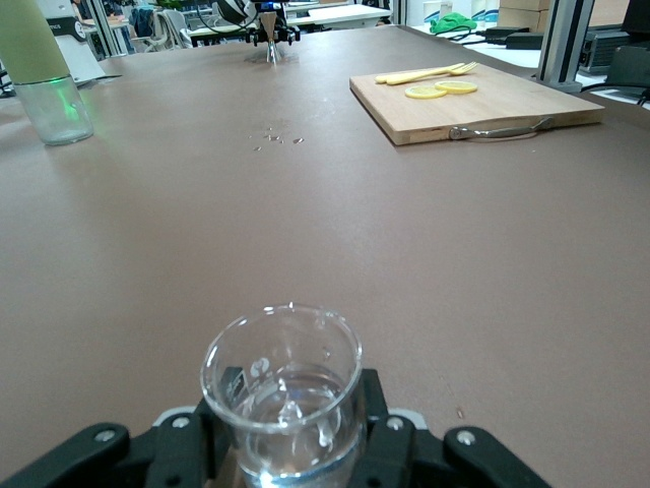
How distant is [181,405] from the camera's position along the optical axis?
174 mm

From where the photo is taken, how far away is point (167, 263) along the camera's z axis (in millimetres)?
272

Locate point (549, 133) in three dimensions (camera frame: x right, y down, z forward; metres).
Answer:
(0.239, -0.120, 0.419)

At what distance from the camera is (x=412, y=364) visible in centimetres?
18.1

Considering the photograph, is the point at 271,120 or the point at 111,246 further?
the point at 271,120

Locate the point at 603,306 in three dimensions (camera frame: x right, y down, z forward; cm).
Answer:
(14.2, 3.1, 20.0)

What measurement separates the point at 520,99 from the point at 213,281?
0.440m

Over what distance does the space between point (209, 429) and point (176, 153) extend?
16.37 inches

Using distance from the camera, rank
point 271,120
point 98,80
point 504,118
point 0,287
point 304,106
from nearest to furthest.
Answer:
point 0,287
point 504,118
point 271,120
point 304,106
point 98,80

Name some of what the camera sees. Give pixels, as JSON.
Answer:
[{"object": "clear glass", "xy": [283, 391]}]

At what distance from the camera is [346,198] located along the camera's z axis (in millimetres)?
330

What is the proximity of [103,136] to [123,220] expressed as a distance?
32.1 centimetres

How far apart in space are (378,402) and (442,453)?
27 millimetres

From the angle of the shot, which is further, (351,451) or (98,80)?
(98,80)

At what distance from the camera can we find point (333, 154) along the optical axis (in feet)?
1.387

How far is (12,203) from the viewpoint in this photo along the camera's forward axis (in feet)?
1.276

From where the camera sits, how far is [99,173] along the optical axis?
442 millimetres

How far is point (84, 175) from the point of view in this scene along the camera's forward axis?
1.452 feet
